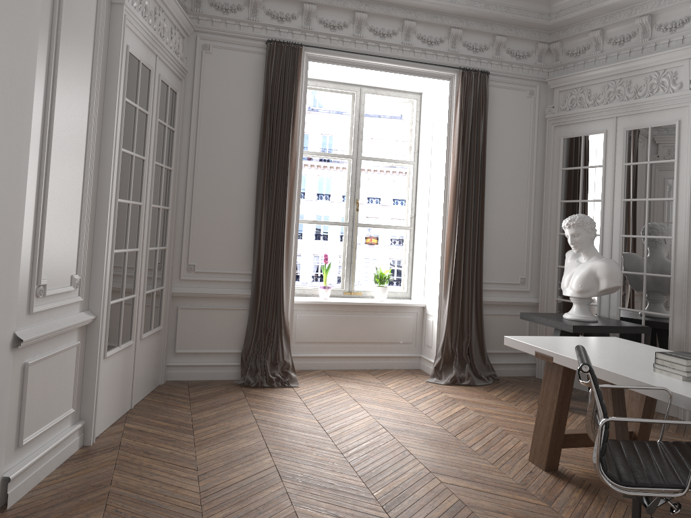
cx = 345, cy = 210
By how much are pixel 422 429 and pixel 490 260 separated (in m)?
2.38

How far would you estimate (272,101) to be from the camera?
5.51 m

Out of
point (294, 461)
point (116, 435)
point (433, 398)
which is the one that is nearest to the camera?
point (294, 461)

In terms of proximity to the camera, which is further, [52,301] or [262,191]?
[262,191]

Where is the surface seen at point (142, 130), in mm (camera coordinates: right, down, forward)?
(-1459, -577, 4292)

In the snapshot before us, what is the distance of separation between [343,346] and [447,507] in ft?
10.1

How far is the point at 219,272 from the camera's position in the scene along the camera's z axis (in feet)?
17.7

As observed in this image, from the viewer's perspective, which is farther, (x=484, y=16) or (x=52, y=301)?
(x=484, y=16)

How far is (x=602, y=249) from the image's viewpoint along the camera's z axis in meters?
5.67

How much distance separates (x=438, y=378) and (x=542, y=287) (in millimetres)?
1493

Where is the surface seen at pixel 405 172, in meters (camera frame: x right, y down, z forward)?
(0.97, -0.61, 9.58)

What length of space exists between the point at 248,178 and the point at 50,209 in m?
2.51

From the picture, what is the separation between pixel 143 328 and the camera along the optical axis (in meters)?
4.51

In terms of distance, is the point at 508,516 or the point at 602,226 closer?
the point at 508,516

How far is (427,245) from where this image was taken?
20.9ft

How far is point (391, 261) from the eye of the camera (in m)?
9.50

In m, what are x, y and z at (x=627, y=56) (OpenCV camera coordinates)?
(2.67, -1.46, 5.63)

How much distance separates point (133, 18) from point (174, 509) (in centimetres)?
295

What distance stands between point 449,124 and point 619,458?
13.5ft

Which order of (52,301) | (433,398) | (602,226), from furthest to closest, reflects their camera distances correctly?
1. (602,226)
2. (433,398)
3. (52,301)

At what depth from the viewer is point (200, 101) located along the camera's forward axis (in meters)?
5.40

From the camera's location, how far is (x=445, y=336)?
5827mm

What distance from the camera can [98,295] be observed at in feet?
12.0
